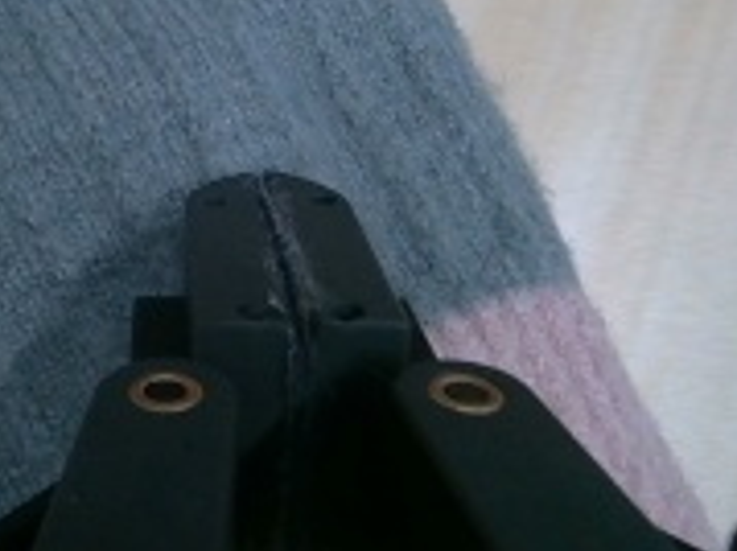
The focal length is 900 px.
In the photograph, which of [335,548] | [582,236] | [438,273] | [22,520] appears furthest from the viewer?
[582,236]

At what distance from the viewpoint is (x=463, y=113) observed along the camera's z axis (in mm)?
122

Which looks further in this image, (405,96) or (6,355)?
(405,96)

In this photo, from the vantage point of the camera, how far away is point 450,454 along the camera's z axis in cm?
6.7

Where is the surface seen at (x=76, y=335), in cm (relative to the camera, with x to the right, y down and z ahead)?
(-3.0, 0.6, 9.0)

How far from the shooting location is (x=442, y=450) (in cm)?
6.7

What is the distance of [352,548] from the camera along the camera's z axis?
83 mm

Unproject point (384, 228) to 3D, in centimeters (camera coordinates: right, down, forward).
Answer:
(0.2, -0.6, 10.9)

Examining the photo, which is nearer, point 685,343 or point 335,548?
point 335,548

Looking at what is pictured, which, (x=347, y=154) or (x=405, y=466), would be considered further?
(x=347, y=154)

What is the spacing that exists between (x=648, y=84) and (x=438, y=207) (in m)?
0.06

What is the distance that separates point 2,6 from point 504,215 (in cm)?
6.7

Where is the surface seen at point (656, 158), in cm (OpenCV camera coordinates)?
(4.4, -1.9, 15.1)

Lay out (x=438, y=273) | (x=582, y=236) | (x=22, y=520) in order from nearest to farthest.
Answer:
(x=22, y=520), (x=438, y=273), (x=582, y=236)

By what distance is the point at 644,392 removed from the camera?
0.448 ft

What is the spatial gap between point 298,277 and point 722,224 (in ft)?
0.30

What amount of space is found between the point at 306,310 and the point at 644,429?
0.06 meters

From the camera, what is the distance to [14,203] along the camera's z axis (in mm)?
91

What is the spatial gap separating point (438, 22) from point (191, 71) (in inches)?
1.64

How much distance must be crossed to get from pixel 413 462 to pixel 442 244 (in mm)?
45

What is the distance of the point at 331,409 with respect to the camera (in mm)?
79

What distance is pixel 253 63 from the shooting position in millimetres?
110

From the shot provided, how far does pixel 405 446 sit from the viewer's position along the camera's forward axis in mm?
72
